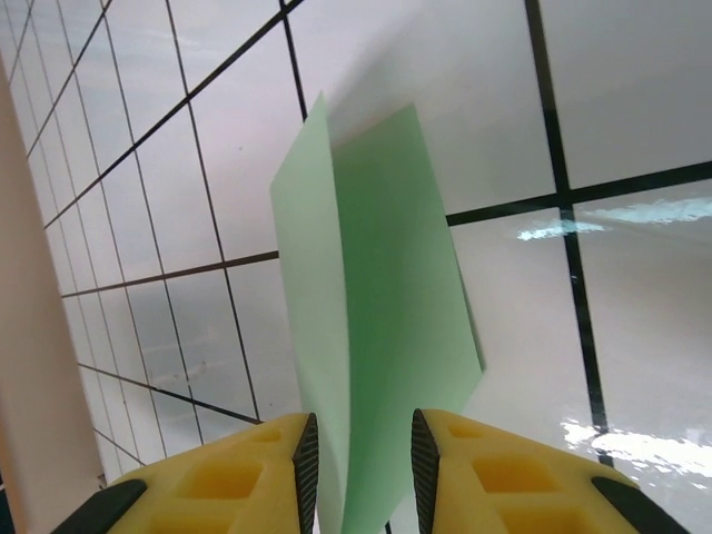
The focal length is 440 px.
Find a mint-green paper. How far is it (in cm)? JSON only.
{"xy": [379, 322], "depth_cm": 17.9}
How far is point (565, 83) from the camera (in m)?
0.11
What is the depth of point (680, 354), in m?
0.11
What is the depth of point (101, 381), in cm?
55.5
